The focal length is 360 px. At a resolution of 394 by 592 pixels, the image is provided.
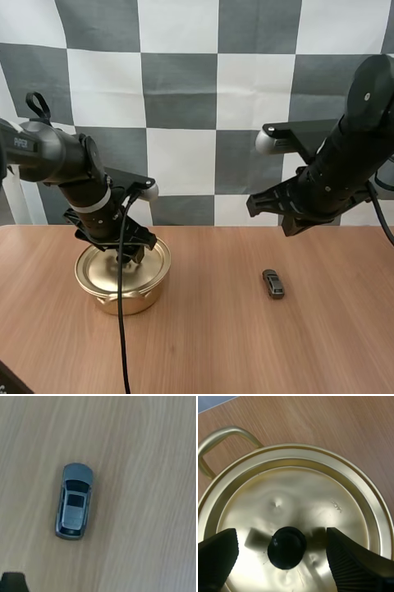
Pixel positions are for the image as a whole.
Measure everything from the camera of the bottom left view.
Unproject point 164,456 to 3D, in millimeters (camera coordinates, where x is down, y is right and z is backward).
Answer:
(-35, 59, -343)

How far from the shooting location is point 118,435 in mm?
341

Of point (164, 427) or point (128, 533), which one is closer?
point (128, 533)

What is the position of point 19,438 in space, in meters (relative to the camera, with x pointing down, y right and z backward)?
(-0.052, -0.073, -0.328)

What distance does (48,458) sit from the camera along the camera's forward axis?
0.328m

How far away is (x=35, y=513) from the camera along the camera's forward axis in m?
0.316

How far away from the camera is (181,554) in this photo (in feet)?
1.073

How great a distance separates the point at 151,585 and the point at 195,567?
0.042 meters

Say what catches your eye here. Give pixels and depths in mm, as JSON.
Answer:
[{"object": "car", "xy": [73, 501], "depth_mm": 304}]

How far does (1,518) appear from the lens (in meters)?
0.311

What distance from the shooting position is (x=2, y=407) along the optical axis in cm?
33.2

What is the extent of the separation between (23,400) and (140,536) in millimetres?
167

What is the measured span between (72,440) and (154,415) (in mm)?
82

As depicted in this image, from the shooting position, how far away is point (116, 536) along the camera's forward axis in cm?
32.2

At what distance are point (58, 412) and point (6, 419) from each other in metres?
0.050

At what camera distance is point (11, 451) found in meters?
0.324

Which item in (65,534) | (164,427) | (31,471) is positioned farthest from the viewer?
(164,427)
